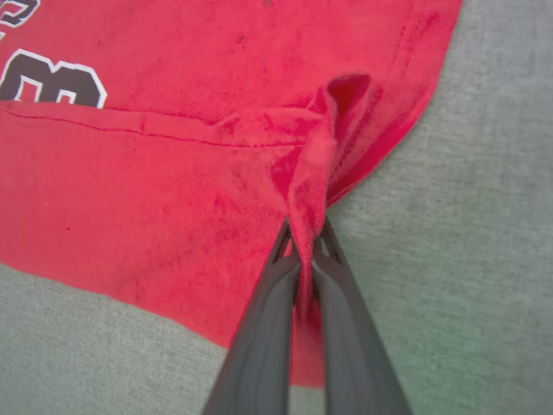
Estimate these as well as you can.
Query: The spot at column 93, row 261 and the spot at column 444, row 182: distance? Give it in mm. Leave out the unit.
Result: 152
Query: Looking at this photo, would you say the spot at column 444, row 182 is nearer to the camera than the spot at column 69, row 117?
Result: Yes.
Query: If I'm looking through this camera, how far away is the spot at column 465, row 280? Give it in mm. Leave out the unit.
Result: 88
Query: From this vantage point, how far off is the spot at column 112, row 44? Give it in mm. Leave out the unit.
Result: 139
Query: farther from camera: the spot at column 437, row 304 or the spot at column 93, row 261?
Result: spot at column 93, row 261
